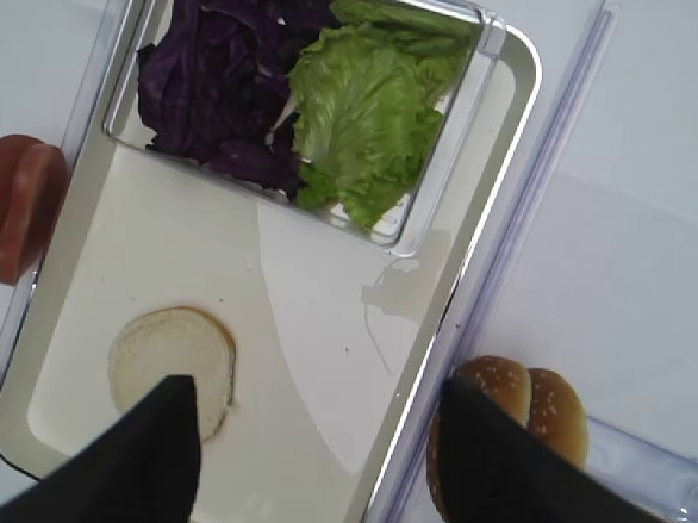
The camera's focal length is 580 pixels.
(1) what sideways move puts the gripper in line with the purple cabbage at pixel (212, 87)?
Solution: left by 63 millimeters
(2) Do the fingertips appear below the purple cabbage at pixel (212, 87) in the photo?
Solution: yes
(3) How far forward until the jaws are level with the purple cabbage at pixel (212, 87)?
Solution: 265 millimeters
